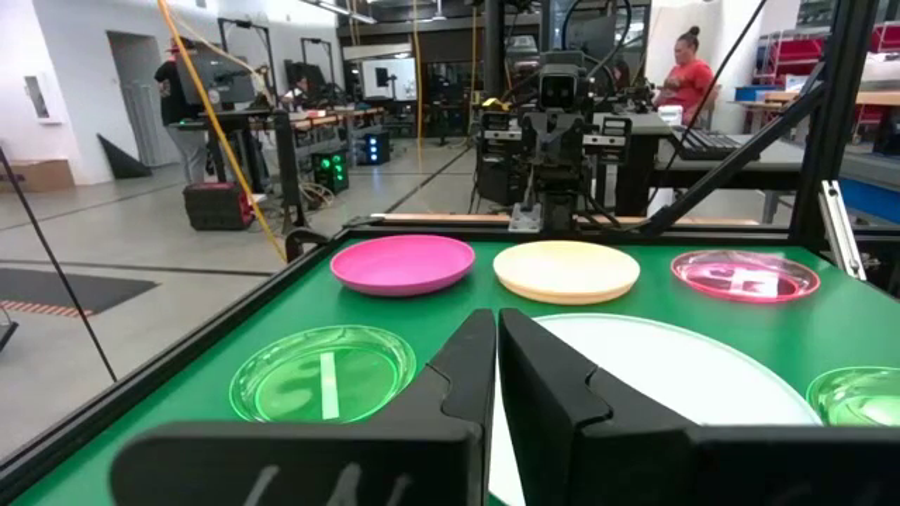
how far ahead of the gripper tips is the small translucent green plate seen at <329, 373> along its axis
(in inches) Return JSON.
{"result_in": 10}
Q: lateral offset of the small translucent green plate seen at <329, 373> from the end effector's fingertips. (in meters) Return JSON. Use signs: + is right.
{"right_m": -0.12}
